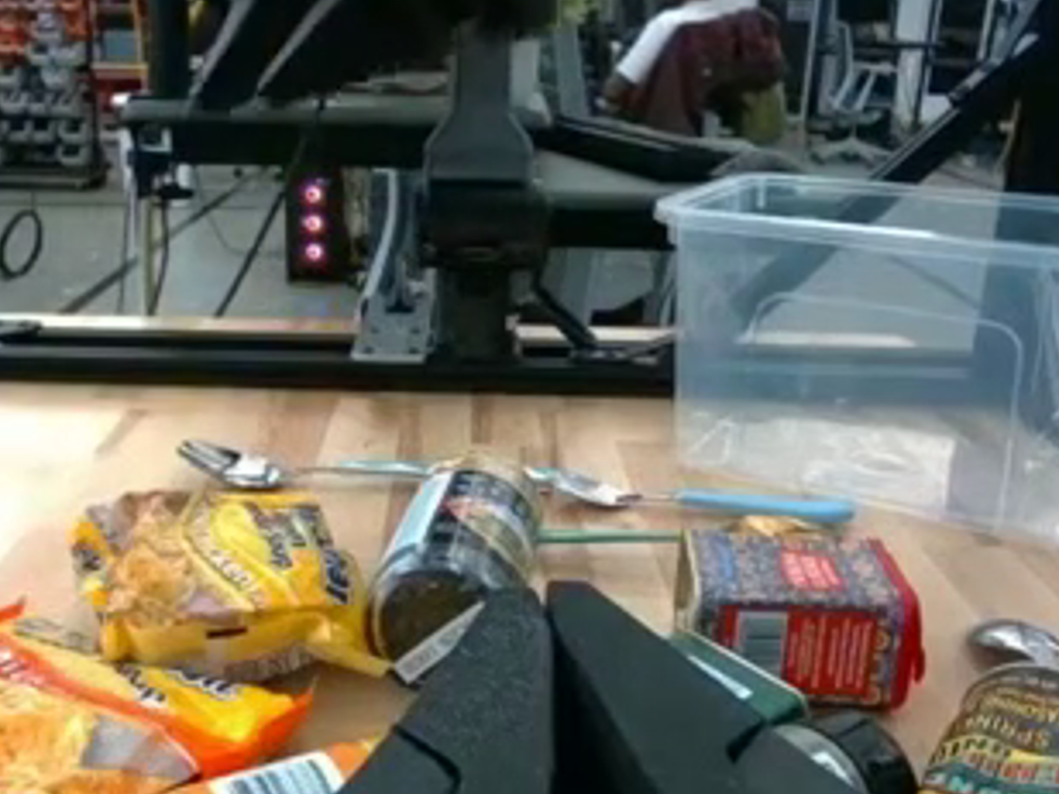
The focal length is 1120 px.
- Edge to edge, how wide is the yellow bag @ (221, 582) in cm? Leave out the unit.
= 10.4
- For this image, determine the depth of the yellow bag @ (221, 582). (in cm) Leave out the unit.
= 41.1
